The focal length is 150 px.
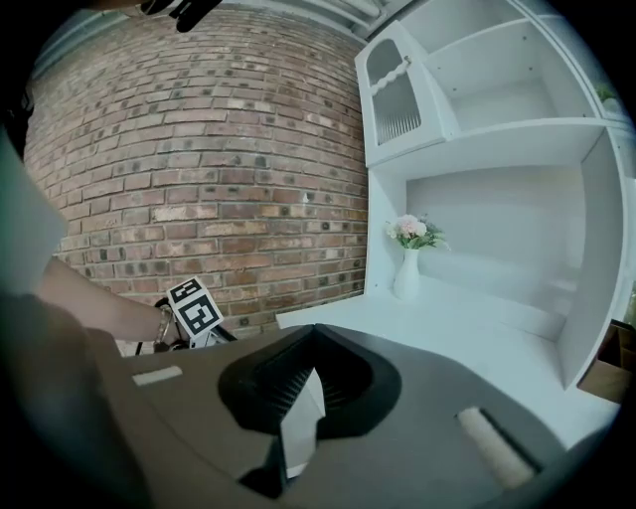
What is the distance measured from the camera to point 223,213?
44.0 cm

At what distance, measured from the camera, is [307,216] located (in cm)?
57.7

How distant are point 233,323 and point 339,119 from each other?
3.261ft

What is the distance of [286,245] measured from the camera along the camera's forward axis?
0.558 m

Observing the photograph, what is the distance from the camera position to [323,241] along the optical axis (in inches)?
24.64

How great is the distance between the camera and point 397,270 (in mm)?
658

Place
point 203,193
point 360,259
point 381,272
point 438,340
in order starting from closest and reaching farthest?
point 438,340 → point 203,193 → point 381,272 → point 360,259

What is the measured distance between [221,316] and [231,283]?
0.300 metres

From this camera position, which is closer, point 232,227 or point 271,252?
point 232,227

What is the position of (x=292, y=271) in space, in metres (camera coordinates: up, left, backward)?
(-0.080, 0.098, -0.584)

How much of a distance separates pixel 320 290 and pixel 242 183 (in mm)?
527

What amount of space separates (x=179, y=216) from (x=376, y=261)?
731 millimetres

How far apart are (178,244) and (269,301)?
38.8cm

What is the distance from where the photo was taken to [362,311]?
1.543 ft

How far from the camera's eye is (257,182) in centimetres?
47.4

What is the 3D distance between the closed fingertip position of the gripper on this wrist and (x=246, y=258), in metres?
0.462

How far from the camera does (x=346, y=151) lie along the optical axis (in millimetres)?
607

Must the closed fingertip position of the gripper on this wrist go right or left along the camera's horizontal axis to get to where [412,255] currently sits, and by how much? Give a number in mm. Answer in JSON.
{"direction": "right", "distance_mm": 364}

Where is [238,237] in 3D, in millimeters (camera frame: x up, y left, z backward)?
(50, 267, -476)

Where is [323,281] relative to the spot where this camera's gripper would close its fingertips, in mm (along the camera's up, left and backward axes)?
(-81, -34, -550)

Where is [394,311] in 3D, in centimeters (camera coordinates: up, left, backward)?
(-20.3, -25.9, -45.4)

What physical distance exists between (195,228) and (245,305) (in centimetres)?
32.8

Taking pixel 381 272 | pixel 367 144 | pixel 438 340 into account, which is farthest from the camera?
pixel 381 272

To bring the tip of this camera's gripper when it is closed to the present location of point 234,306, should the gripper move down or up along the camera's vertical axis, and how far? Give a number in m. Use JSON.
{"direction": "down", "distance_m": 0.152}

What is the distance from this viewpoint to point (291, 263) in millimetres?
578

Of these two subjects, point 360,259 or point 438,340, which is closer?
point 438,340

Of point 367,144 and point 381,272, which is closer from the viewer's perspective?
point 367,144
